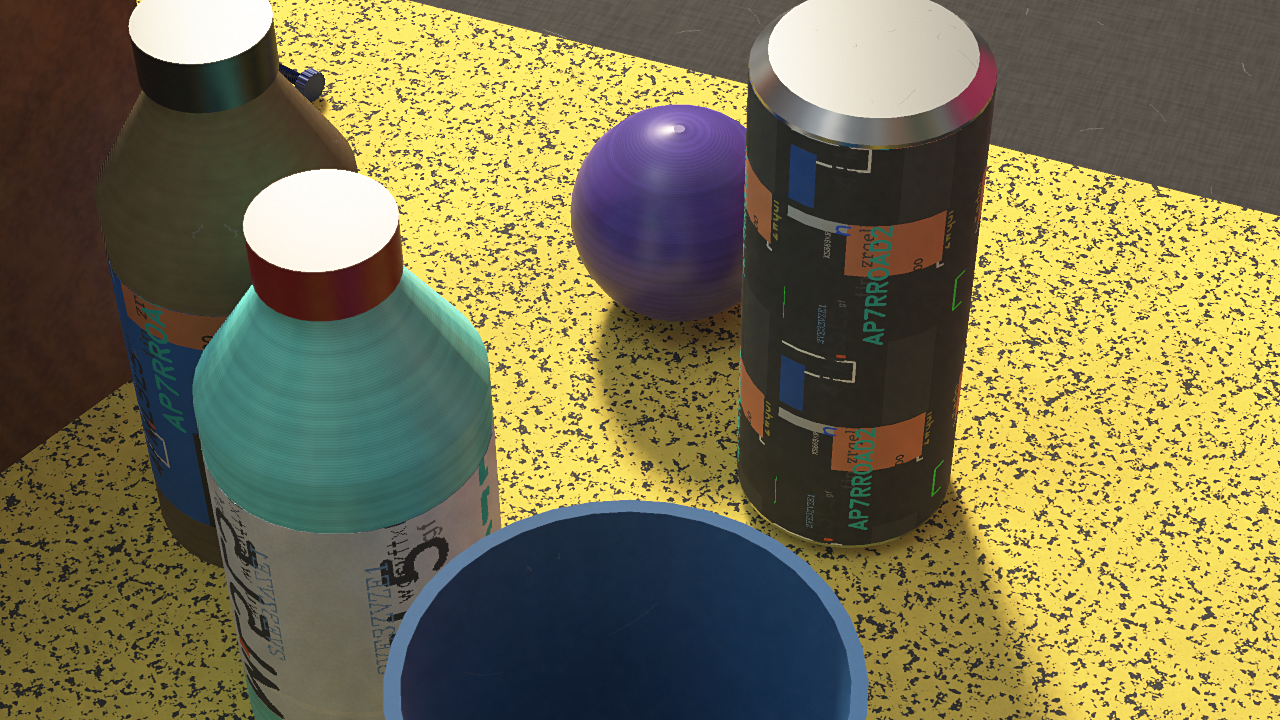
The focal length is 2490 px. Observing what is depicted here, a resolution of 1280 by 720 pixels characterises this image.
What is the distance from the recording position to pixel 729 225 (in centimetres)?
62.9

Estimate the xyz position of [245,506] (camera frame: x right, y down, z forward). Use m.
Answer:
(-0.080, 0.030, 0.504)

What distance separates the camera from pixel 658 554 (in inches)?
18.66

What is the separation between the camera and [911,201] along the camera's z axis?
0.53 m

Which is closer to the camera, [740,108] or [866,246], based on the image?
[866,246]

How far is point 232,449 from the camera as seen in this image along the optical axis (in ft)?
1.63

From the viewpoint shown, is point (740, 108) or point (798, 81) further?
point (740, 108)

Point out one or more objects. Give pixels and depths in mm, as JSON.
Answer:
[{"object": "can", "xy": [858, 263], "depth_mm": 538}]

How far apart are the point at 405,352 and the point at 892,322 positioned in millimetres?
118

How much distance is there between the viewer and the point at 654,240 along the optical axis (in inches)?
24.71

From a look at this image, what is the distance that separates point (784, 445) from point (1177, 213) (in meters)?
0.17

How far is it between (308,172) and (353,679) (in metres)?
0.11

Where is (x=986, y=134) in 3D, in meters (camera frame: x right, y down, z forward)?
(0.074, -0.048, 0.532)

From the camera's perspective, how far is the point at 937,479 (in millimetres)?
601

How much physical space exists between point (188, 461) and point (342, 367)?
0.11 metres

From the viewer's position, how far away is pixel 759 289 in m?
0.56

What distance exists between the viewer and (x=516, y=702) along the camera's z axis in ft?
1.60

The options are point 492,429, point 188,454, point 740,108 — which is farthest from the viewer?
point 740,108
